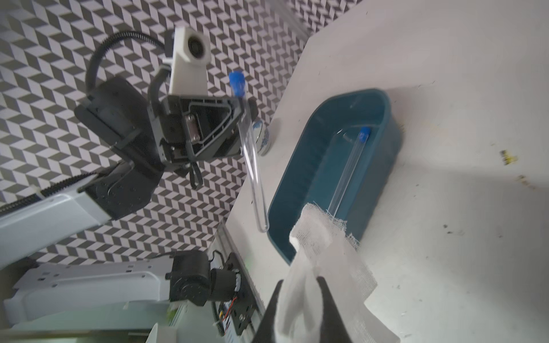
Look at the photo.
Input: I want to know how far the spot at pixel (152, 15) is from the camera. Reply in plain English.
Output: Depth: 50.1 centimeters.
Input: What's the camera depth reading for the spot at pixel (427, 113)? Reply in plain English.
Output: The depth is 24.8 centimeters.
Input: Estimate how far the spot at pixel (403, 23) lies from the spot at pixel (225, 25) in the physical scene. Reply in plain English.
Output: They're about 49.5 centimeters apart.
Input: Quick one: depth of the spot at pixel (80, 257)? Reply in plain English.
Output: 52.1 centimeters.
